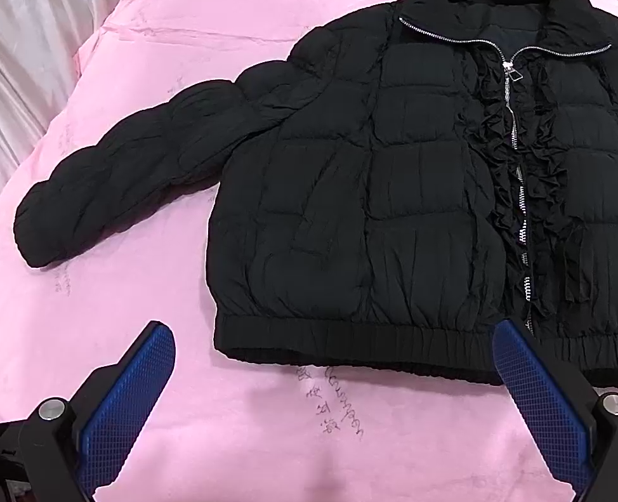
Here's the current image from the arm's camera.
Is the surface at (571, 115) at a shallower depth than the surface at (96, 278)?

Yes

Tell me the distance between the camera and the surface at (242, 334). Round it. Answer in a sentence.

Seen from the camera, the surface at (242, 334) lies at a depth of 11 inches.

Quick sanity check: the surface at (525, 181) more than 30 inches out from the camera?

No

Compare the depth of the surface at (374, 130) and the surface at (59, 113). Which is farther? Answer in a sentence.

Comparing the surface at (374, 130) with the surface at (59, 113), the object at greater depth is the surface at (59, 113).

